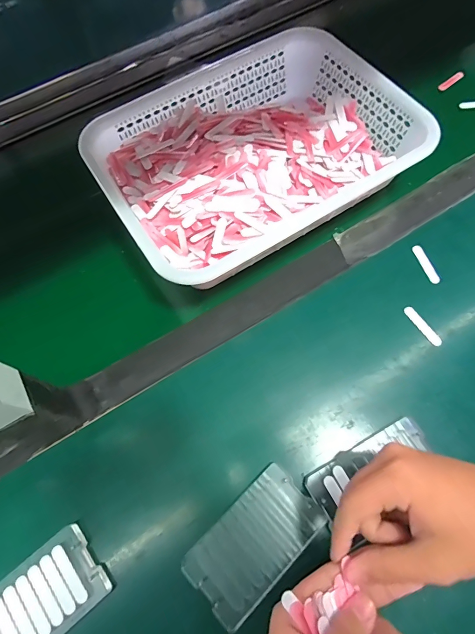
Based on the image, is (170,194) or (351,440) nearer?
(351,440)

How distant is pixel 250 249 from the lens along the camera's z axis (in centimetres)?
38.8

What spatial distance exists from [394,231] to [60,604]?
0.508 meters

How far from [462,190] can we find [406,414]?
307mm

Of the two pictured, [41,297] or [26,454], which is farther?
[41,297]

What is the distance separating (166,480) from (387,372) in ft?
0.827

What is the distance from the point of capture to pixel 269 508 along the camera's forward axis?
12.97 inches

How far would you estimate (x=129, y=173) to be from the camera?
1.441 ft

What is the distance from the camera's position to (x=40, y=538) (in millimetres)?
345

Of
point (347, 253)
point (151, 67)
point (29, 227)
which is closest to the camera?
point (347, 253)

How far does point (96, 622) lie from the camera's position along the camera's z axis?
30.8cm

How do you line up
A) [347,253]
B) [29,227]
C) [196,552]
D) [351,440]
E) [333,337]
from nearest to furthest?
[196,552], [351,440], [333,337], [347,253], [29,227]

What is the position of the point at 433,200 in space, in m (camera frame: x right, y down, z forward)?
(0.251, -0.149, 0.465)

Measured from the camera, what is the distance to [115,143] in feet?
1.501

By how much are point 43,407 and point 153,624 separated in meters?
0.207

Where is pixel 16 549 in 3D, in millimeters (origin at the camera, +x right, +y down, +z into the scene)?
(-209, 219, 342)

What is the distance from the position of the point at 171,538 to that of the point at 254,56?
57.2 cm

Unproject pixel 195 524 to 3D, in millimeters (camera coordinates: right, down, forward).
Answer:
(-38, 189, 331)

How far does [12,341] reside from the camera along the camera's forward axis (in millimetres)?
640

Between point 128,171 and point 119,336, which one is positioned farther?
point 119,336

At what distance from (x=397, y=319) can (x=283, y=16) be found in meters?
0.590

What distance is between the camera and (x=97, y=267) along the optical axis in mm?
773

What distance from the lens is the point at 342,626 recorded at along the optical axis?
0.236m
